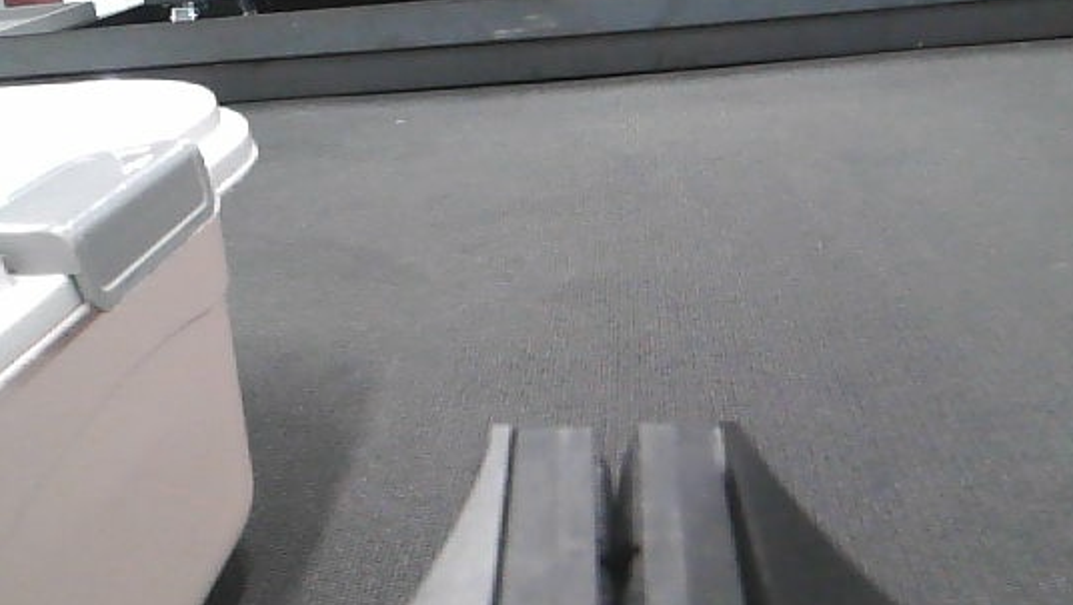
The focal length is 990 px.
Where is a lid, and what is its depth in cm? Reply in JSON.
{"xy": [93, 177], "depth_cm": 25.2}
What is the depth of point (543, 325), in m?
0.490
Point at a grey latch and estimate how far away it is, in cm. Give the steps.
Pixel: (97, 221)
Edge pixels: (64, 165), (140, 278)
Size in pixels = √((140 - 64)² + (278 - 165)²) = 136 px
Real size ≈ 3.5 cm
Distance from the camera = focal length · real size / size in pixels = 990 · 3.5 / 136 = 25.5 cm
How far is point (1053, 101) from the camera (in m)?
0.747
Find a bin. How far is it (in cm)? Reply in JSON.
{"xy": [107, 427], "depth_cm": 25.5}
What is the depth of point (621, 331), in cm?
47.8
